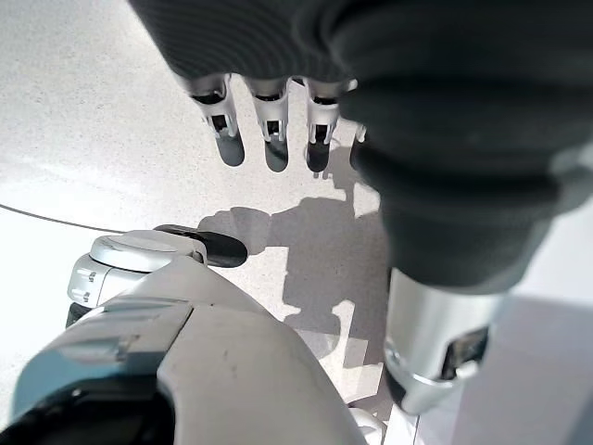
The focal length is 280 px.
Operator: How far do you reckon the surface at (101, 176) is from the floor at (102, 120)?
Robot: 10.8 cm
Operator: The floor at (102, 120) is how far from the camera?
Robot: 56.1 cm
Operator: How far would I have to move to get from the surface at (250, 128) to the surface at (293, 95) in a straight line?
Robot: 13.8 cm
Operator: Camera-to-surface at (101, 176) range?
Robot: 56.6 cm
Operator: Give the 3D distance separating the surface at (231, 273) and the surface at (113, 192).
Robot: 29.3 cm
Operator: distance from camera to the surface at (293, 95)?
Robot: 68.6 cm
